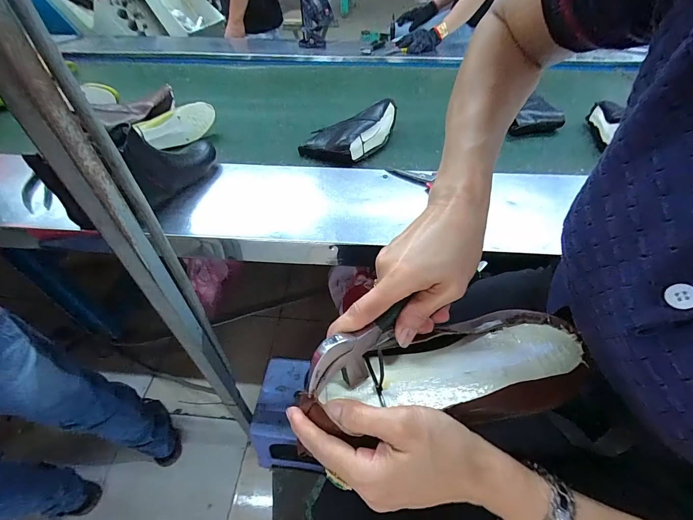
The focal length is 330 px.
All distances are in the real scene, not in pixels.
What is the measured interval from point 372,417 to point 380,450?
0.021 metres

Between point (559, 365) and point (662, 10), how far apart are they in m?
0.246

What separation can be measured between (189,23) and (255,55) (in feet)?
2.294

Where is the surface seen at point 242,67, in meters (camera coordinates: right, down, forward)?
(-0.387, -0.720, 1.218)

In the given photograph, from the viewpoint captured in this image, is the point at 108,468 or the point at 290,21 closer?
the point at 108,468

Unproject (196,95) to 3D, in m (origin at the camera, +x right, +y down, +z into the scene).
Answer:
(-0.523, -0.574, 1.140)

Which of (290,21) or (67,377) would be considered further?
(290,21)

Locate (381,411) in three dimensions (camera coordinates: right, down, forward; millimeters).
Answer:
(24, 102, 220)

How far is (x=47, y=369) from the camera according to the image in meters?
0.624

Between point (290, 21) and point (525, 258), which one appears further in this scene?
point (290, 21)

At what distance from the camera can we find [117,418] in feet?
2.549

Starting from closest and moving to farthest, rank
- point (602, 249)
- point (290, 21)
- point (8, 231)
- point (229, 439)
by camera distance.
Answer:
point (602, 249) < point (8, 231) < point (229, 439) < point (290, 21)

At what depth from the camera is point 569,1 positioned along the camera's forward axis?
213 mm

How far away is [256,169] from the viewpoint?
0.713 m

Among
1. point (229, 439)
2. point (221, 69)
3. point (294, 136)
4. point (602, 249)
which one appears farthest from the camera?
point (221, 69)

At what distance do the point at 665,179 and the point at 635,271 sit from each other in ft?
0.160

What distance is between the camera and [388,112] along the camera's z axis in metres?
0.808

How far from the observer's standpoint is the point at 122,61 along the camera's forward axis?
124.4 cm

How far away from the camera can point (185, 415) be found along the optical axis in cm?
109.4

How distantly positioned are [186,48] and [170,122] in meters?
0.809

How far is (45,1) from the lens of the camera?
1.615 m

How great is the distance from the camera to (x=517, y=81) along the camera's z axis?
282 millimetres

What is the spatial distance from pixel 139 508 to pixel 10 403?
0.556 metres
